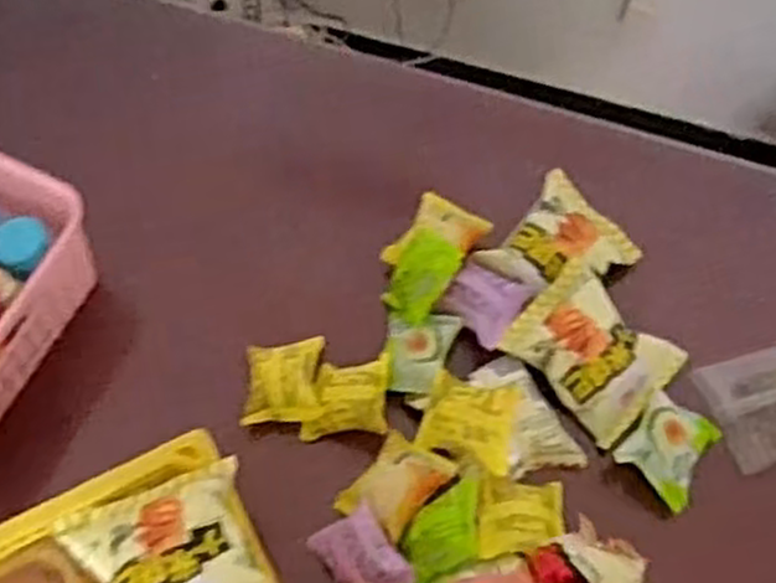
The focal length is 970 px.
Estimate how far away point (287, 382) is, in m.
0.718
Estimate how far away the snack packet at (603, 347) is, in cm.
72.2
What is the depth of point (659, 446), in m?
0.675
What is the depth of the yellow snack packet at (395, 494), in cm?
68.6
